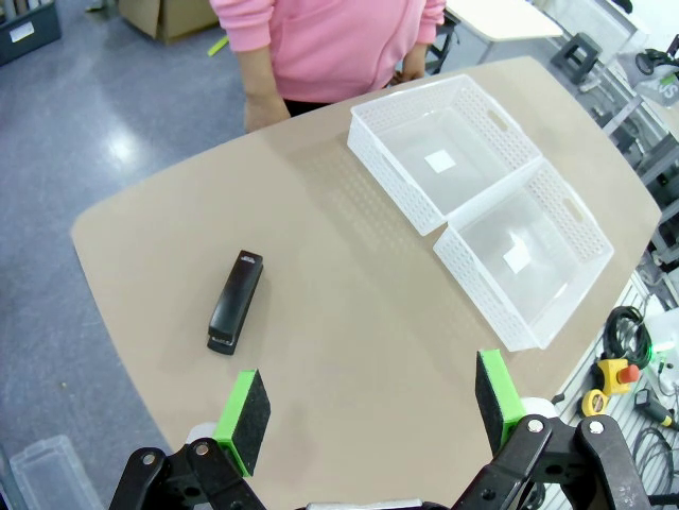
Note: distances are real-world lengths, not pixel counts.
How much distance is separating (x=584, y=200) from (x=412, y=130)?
414 millimetres

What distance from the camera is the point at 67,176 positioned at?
4.553ft

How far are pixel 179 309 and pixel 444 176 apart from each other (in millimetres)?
455

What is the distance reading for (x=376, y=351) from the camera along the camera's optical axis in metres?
0.471

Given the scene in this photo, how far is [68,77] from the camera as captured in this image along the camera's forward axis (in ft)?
5.302

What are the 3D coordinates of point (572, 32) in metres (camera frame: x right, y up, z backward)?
(2.383, 2.343, -2.936)

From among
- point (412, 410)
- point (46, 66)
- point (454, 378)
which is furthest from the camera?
point (46, 66)

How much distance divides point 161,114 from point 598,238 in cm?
182.2

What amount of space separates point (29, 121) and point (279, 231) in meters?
1.943

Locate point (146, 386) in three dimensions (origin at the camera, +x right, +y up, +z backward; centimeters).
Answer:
(-22.1, -14.3, -38.6)

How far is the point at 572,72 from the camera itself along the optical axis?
113.93 inches

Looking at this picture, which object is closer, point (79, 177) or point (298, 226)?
point (298, 226)

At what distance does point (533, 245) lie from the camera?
60.6 centimetres

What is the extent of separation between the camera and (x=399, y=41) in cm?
69.2

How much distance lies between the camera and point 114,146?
1507 mm

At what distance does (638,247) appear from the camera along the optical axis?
2.307ft

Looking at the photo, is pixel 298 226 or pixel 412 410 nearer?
pixel 412 410
